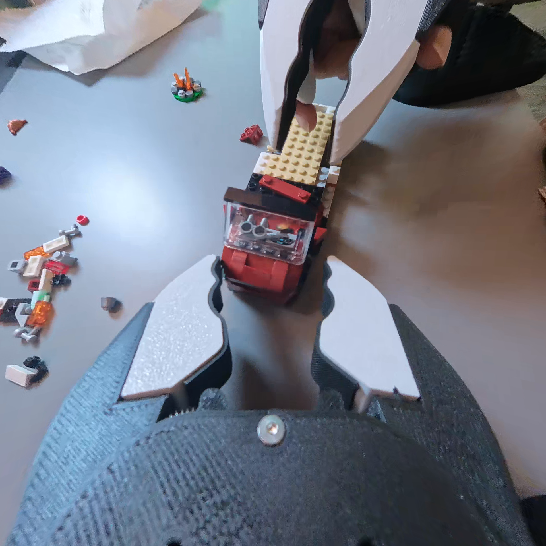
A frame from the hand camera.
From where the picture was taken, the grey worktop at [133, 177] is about 20.9 cm away.
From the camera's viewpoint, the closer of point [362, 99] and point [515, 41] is point [362, 99].
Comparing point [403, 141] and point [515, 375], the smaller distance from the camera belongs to point [515, 375].
